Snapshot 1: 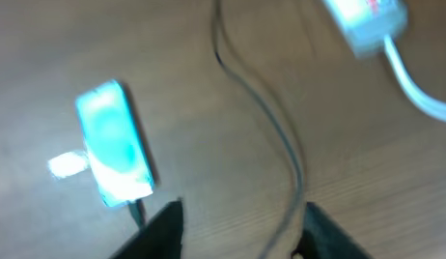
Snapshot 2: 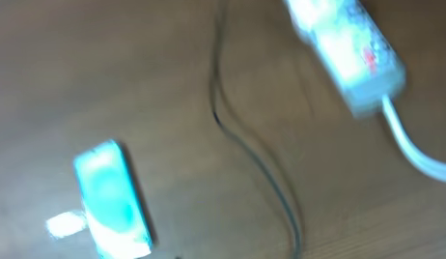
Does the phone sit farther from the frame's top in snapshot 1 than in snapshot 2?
no
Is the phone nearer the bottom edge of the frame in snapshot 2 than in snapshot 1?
yes
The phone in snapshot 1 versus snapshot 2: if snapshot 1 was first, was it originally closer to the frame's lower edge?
no
